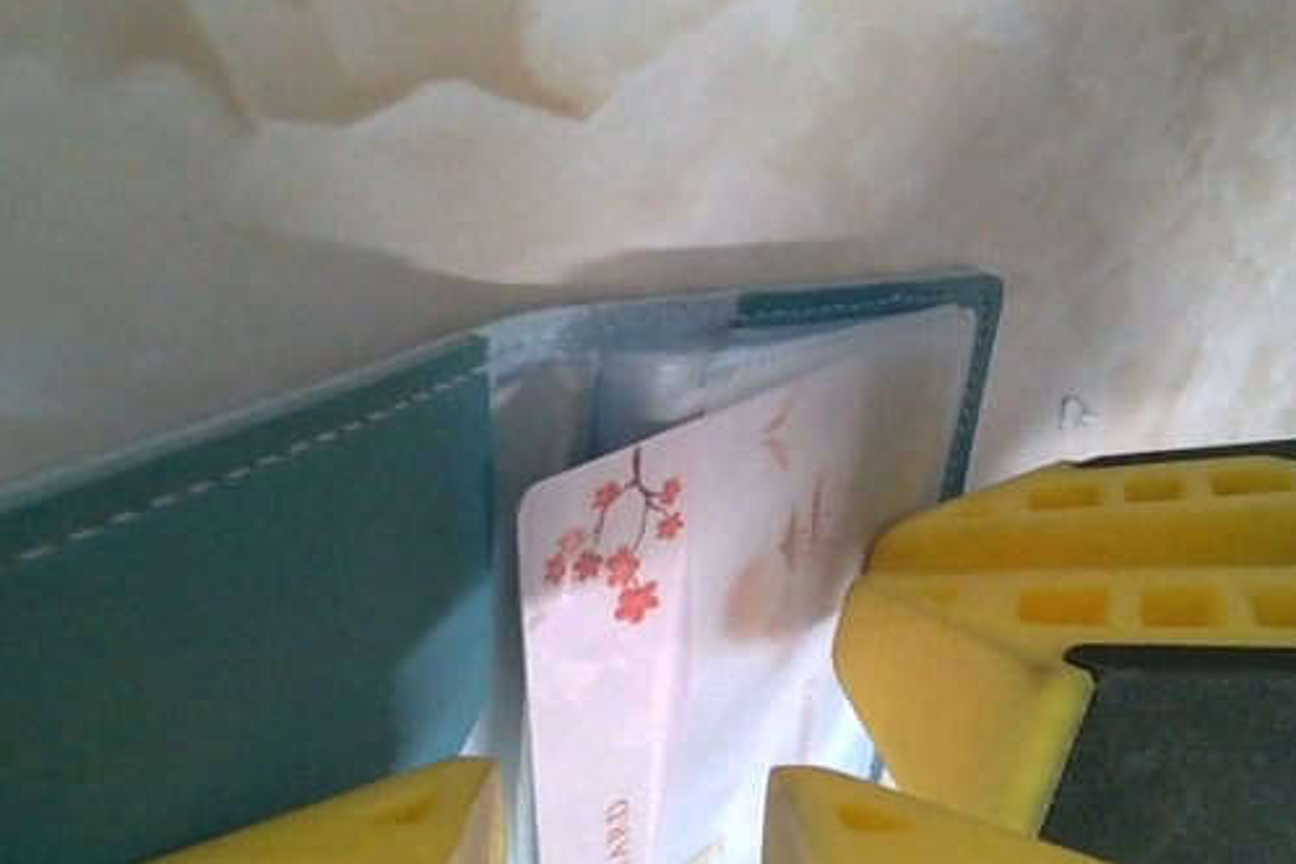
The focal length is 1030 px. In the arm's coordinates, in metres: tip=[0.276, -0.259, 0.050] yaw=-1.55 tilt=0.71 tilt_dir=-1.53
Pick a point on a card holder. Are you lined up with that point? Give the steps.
Card holder: pixel (110, 662)
Where the gripper would land if lowered straight down: (492, 684)
Offset right in the image ≈ -0.036 m
Offset up in the image ≈ 0.024 m
Image right, in the arm's axes = (cos(yaw), sin(yaw)) = (cos(-1.55), sin(-1.55)) = (0.021, -1.000)
Image up, in the arm's axes = (-sin(yaw), cos(yaw)) = (1.000, 0.021)
Move = offset right * image right + offset up * image up = -0.036 * (0.021, -1.000) + 0.024 * (1.000, 0.021) = (0.023, 0.037) m
New position = tip + move = (0.276, -0.259) + (0.023, 0.037) = (0.299, -0.222) m
Length of the move = sqrt(0.023^2 + 0.037^2) = 0.044 m
Lined up (within 0.02 m)? 0.044 >= 0.02, so no
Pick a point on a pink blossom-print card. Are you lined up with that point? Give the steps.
Pink blossom-print card: pixel (602, 526)
Where the gripper would land if lowered straight down: (492, 684)
Offset right in the image ≈ 0.013 m
Offset up in the image ≈ 0.016 m
Image right, in the arm's axes = (cos(yaw), sin(yaw)) = (cos(-1.55), sin(-1.55)) = (0.021, -1.000)
Image up, in the arm's axes = (-sin(yaw), cos(yaw)) = (1.000, 0.021)
Move = offset right * image right + offset up * image up = 0.013 * (0.021, -1.000) + 0.016 * (1.000, 0.021) = (0.016, -0.013) m
New position = tip + move = (0.276, -0.259) + (0.016, -0.013) = (0.292, -0.272) m
Length of the move = sqrt(0.016^2 + (-0.013)^2) = 0.021 m
Lined up (within 0.02 m)? 0.021 >= 0.02, so no
